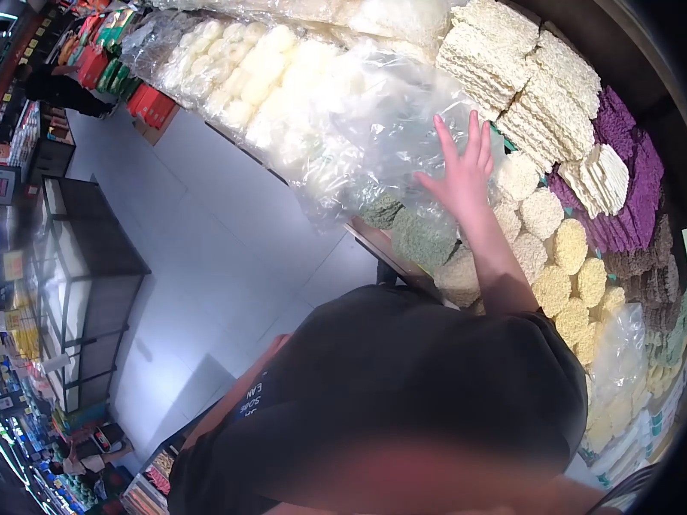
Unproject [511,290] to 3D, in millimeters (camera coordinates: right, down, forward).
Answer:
(281, 53, 372)

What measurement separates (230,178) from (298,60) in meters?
1.177

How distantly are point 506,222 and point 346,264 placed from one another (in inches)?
40.60

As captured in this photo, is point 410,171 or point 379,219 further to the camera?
point 379,219

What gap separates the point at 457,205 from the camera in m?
0.384

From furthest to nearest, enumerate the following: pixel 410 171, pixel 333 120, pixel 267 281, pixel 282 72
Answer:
1. pixel 267 281
2. pixel 282 72
3. pixel 410 171
4. pixel 333 120

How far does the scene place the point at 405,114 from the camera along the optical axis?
15.73 inches

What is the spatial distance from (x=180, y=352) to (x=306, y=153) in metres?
1.889

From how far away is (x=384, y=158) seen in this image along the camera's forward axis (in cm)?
47.6

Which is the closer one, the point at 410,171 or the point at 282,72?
the point at 410,171

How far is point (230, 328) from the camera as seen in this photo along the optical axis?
1.568m

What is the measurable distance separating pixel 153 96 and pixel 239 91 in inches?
60.19

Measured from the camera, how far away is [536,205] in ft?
1.500

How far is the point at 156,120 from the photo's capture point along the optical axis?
141.9cm

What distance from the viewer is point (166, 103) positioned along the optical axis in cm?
139.9

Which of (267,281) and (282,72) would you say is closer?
(282,72)

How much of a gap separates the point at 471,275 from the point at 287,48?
2.469 feet

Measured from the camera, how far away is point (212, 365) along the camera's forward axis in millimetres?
1563

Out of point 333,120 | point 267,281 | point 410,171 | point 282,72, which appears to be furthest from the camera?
point 267,281

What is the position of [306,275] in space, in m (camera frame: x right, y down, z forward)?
(-0.211, 0.105, 1.500)

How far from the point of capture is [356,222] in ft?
2.688

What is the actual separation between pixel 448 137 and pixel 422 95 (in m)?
0.116

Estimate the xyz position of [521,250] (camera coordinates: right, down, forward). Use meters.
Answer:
(0.381, -0.014, 0.465)
